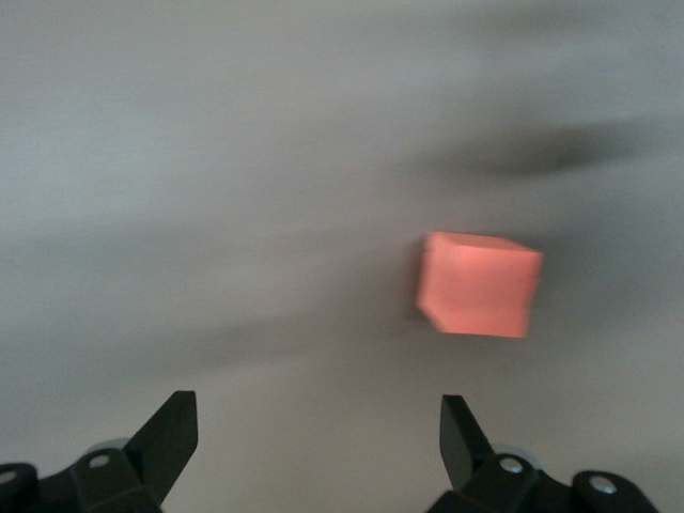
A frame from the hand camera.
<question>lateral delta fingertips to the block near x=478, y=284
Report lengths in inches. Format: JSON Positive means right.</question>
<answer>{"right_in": 3.9}</answer>
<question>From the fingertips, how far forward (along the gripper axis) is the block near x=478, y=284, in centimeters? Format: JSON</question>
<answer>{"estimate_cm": 11.8}</answer>
